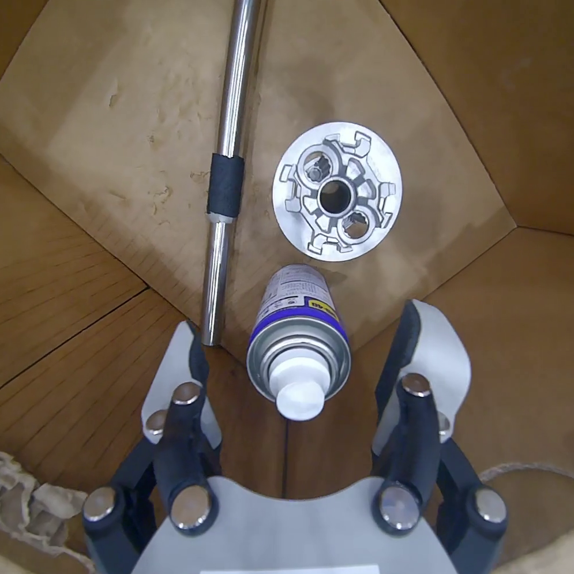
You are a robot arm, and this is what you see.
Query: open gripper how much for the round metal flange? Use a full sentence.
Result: The real width of the round metal flange is roughly 3.6 inches.
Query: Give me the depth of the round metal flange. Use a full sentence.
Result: From the lens, the round metal flange is about 7.6 inches away.
